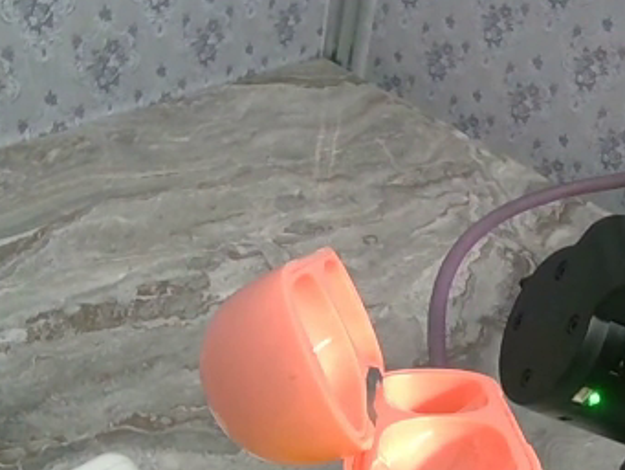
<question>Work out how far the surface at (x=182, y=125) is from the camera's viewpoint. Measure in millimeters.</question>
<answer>699 millimeters</answer>
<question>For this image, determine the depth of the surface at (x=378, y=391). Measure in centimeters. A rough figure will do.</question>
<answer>8 centimeters</answer>
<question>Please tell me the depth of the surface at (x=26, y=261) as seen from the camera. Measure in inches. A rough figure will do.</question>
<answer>21 inches</answer>
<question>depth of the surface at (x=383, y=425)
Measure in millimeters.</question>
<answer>79 millimeters</answer>
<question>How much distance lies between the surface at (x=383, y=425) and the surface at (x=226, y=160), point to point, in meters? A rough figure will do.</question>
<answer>0.59 meters</answer>
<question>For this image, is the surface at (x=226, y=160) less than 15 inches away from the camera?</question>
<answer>no</answer>
